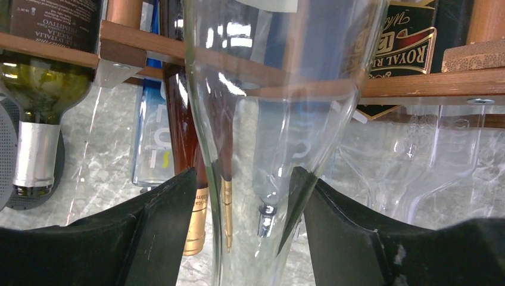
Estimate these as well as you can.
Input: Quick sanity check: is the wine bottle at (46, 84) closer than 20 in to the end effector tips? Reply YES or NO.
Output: YES
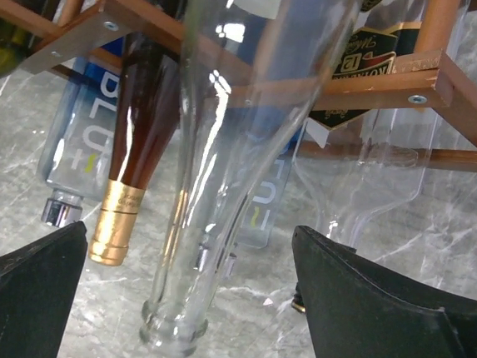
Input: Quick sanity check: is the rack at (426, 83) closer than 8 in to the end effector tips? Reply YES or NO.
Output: YES
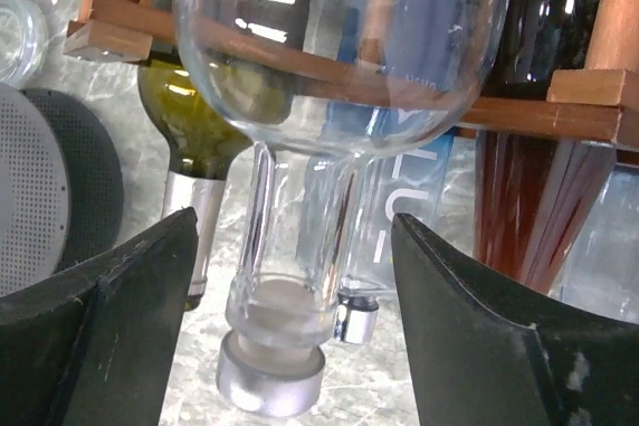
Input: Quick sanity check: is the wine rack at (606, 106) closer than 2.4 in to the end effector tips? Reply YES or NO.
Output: NO
